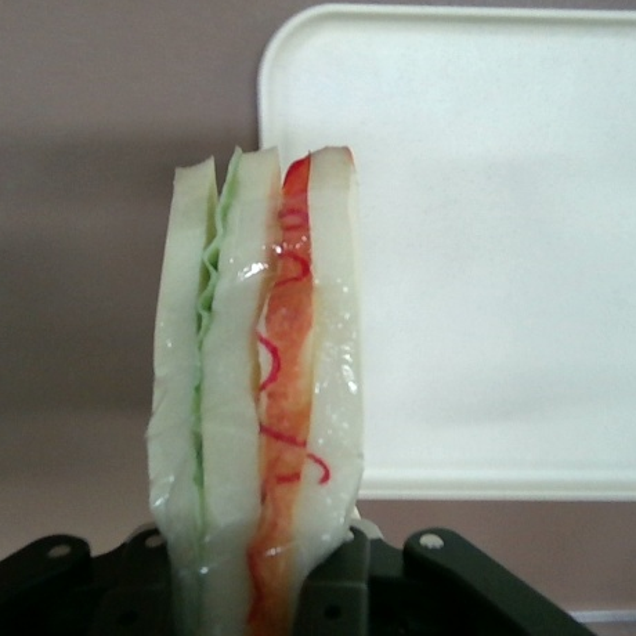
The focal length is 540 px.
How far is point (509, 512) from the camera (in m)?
0.357
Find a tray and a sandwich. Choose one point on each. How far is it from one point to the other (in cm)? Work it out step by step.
Tray: at (553, 249), depth ≈ 28.4 cm
Sandwich: at (256, 401), depth ≈ 11.2 cm
Gap across the image ≈ 14.2 cm
Depth gap = 28.4 - 11.2 = 17.2 cm
Total distance = sqrt(gap across the image^2 + depth gap^2) = sqrt(14.2^2 + 17.2^2) = 22.3 cm
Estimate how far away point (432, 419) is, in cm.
32.3
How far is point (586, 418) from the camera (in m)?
0.325
